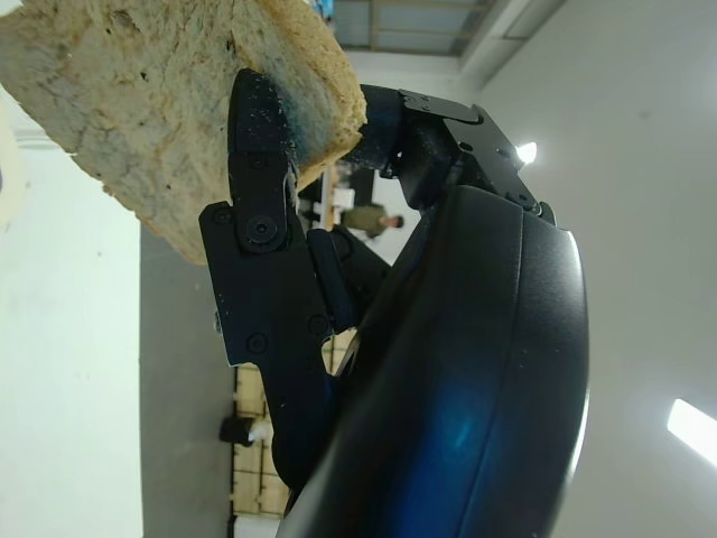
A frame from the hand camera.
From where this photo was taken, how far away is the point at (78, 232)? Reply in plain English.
45.0 centimeters from the camera.
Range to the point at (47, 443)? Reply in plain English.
I'd say 41.8 centimeters.
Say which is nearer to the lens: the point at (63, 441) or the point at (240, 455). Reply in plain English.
The point at (63, 441) sits closer.
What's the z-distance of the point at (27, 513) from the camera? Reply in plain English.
About 38.8 centimeters.
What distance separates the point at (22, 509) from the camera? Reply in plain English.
I'd estimate 38.1 centimeters.
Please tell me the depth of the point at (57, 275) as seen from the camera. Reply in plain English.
Close to 42.0 centimeters.
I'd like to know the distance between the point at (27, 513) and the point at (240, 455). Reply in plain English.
They're about 287.4 centimeters apart.
